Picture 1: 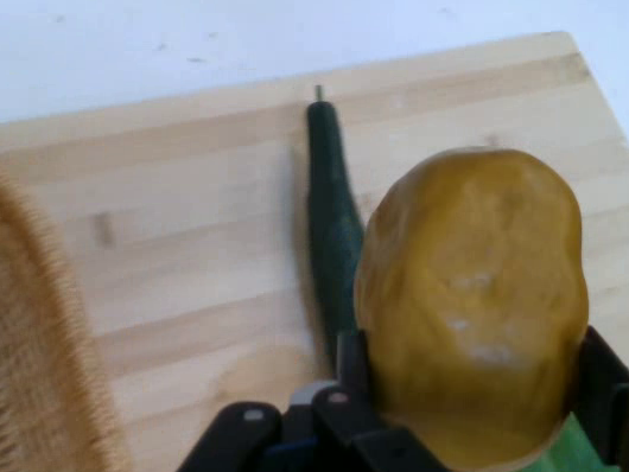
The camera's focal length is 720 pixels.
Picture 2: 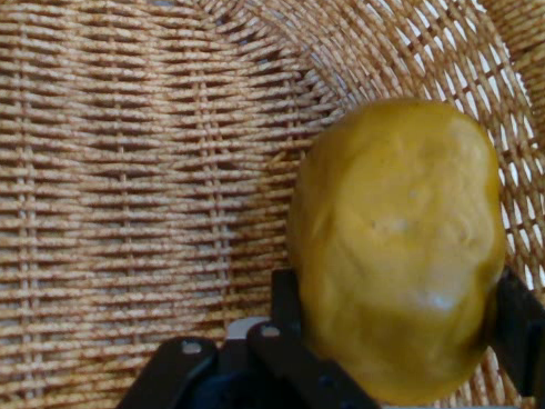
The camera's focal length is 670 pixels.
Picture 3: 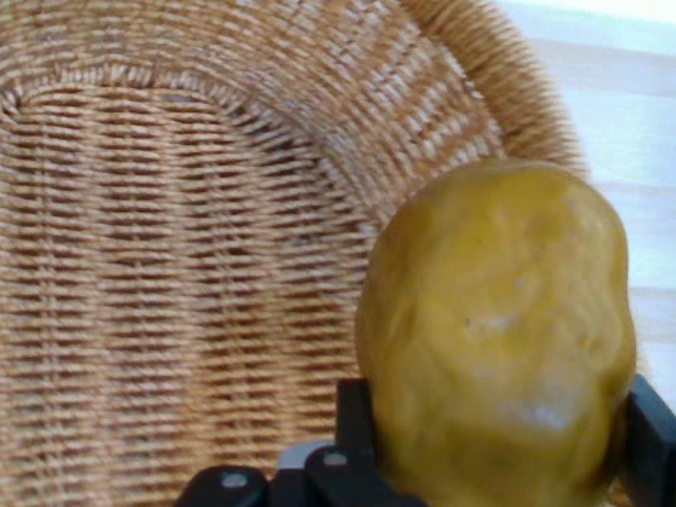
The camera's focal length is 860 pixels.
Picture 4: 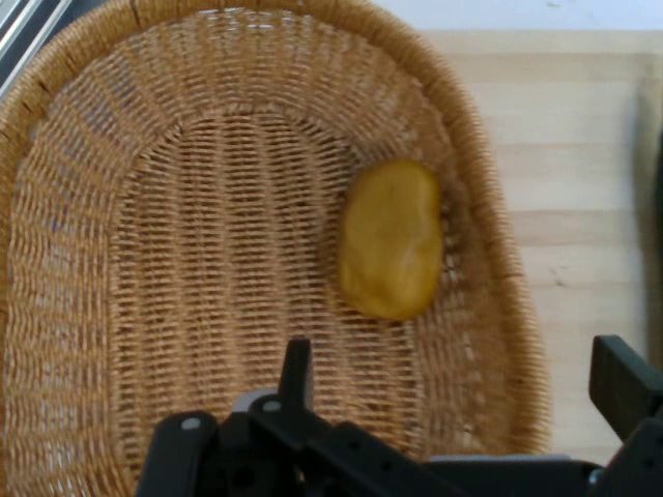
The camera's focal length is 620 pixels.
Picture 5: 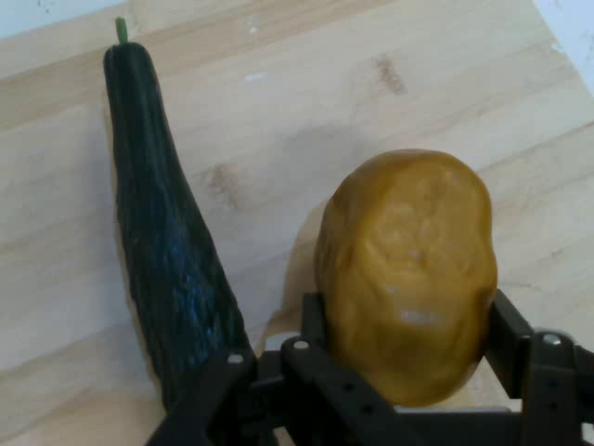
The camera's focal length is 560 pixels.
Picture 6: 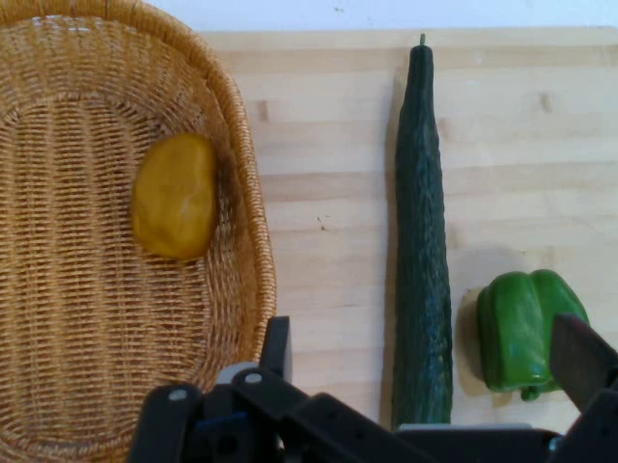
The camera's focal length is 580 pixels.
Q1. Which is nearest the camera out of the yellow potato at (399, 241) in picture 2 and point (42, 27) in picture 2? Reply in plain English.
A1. Pretty sure it's the yellow potato at (399, 241) in picture 2.

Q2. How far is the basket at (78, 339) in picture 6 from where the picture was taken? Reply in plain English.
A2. The depth is 40.9cm.

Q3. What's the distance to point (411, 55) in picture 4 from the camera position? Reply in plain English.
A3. Roughly 35.9cm.

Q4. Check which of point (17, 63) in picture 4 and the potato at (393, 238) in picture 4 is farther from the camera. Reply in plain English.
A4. That's point (17, 63) in picture 4.

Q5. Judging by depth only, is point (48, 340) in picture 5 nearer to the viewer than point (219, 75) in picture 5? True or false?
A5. True

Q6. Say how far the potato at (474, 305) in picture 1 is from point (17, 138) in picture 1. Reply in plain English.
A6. Roughly 34.6cm in a straight line.

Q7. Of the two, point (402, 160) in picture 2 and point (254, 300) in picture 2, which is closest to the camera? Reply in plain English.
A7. Going with point (402, 160) in picture 2.

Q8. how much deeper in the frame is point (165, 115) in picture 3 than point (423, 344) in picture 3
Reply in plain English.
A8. About 16.0cm further away.

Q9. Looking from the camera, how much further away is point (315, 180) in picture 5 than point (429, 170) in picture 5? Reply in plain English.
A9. Close to 8.3cm.

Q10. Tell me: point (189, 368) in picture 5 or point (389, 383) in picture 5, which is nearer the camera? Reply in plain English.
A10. Looks like point (389, 383) in picture 5.

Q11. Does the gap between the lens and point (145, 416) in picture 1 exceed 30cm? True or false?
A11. True

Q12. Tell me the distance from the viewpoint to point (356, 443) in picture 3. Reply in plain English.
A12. The camera is 15.3cm from point (356, 443) in picture 3.

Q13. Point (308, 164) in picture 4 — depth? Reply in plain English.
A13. Looks like 40.0cm.

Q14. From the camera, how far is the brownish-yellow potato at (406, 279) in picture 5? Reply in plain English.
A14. Its depth is about 15.6cm.

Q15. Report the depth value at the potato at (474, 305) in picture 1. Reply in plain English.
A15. 15.6cm, roughly.

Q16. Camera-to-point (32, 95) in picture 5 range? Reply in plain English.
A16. Close to 24.9cm.

